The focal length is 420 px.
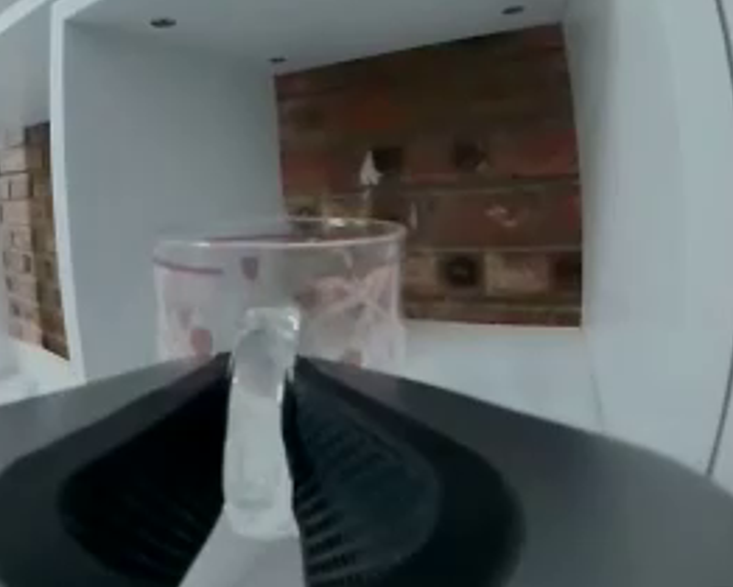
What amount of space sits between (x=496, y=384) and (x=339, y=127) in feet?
0.999

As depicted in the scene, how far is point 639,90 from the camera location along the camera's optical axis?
133mm

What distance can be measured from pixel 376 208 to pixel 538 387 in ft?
0.835

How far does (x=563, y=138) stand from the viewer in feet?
1.220

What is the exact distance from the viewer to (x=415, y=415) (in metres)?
0.087

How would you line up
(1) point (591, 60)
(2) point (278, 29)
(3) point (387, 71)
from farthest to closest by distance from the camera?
(3) point (387, 71) > (2) point (278, 29) > (1) point (591, 60)

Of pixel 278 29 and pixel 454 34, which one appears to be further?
pixel 454 34

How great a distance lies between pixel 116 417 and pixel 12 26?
0.947ft

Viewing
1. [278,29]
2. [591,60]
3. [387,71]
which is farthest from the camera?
[387,71]

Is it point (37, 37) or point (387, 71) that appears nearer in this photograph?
point (37, 37)

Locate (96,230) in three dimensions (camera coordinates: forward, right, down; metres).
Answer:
(0.206, -0.150, -0.028)

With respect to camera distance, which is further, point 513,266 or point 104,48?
point 513,266

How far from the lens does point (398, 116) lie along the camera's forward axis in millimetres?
413

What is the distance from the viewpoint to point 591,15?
0.168 meters

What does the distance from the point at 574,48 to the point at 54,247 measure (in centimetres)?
90.3

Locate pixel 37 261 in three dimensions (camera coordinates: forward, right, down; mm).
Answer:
(754, -701, -25)

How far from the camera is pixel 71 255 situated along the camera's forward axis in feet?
0.636

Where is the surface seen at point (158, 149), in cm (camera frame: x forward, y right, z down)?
(24.0, -13.5, -8.9)

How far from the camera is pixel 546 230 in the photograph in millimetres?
405

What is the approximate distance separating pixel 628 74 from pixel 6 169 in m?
1.118

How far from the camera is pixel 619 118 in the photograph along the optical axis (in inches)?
6.61

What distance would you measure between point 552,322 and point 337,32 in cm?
34.2

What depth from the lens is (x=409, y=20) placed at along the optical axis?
244 mm
